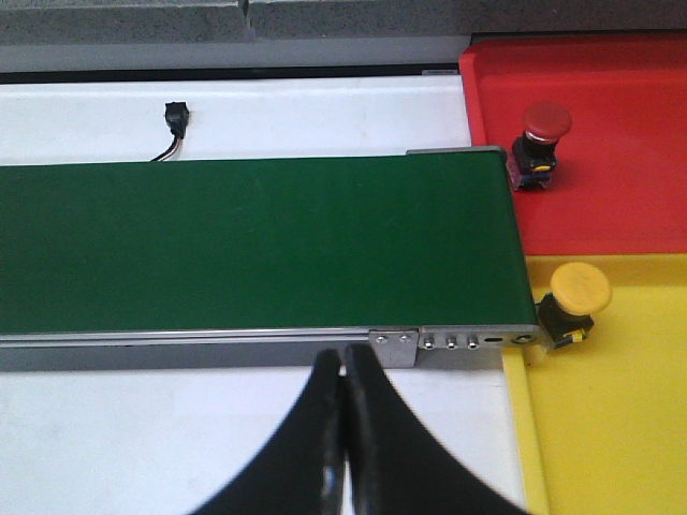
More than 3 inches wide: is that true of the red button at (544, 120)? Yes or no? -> No.
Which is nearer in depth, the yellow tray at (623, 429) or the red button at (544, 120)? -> The yellow tray.
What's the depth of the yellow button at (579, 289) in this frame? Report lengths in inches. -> 13.5 inches.
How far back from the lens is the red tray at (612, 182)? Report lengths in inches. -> 18.9 inches.
